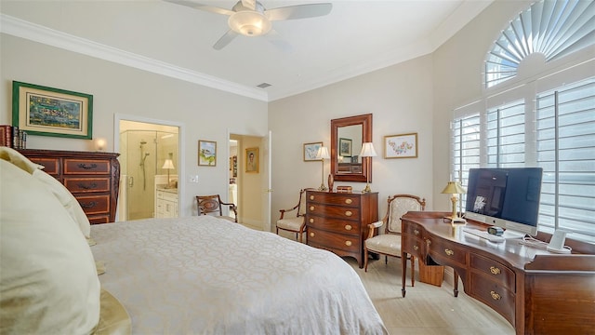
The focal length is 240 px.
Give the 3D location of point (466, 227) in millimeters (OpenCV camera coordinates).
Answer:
(1389, 494, 2000)

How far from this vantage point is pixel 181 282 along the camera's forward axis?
1005 millimetres

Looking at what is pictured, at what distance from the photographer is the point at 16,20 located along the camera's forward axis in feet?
8.72

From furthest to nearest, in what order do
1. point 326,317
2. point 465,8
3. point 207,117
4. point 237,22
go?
point 207,117, point 465,8, point 237,22, point 326,317

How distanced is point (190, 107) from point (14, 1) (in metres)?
2.08

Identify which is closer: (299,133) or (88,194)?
(88,194)

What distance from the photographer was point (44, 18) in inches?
104

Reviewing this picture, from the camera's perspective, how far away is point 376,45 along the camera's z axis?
126 inches

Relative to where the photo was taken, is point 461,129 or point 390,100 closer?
point 461,129

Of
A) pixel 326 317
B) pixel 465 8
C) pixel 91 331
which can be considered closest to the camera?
pixel 91 331

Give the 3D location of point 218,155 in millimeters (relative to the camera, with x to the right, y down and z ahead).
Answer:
(-1463, -214, 4473)

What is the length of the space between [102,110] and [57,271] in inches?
139

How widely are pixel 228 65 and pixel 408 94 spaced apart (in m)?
2.73

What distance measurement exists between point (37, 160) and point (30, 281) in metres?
2.77

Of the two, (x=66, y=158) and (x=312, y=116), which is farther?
(x=312, y=116)

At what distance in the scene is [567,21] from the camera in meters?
1.60

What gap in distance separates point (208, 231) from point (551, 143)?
2460mm

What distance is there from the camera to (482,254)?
57.4 inches

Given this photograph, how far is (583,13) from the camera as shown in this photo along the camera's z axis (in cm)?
151

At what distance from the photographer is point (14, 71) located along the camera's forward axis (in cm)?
273

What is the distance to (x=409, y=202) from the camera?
129 inches

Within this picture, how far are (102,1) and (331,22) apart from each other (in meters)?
2.29

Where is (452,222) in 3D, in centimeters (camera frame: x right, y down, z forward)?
(136, 49, 214)
